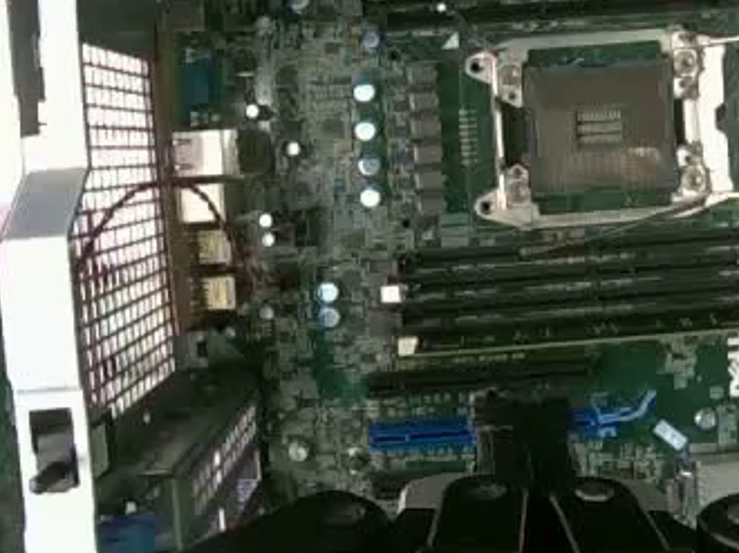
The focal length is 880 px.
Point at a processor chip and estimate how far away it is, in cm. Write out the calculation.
Location: (599, 122)
Endpoints: (527, 133), (672, 123)
Size in the image = √((672 − 527)² + (133 − 123)²) = 145 px
Actual size ≈ 5.8 cm
Depth = focal length × actual size / size in the image = 880 × 5.8 / 145 = 35.2 cm
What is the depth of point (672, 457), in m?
0.356
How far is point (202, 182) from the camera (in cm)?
32.0
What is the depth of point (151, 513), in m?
0.241
